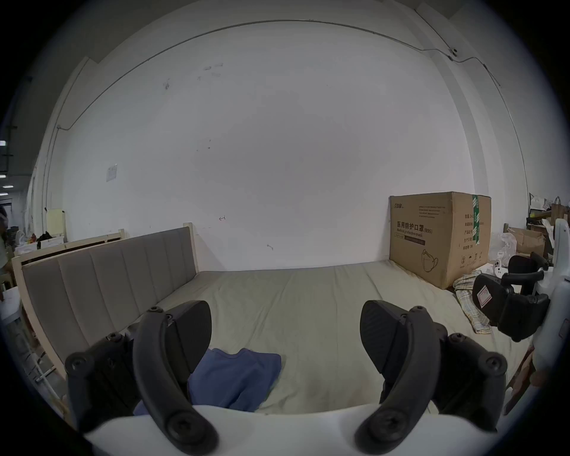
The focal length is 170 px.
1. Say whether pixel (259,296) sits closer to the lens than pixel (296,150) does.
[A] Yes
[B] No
A
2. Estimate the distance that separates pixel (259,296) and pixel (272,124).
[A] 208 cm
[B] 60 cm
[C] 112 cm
C
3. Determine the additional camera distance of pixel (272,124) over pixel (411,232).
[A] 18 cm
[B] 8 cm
A
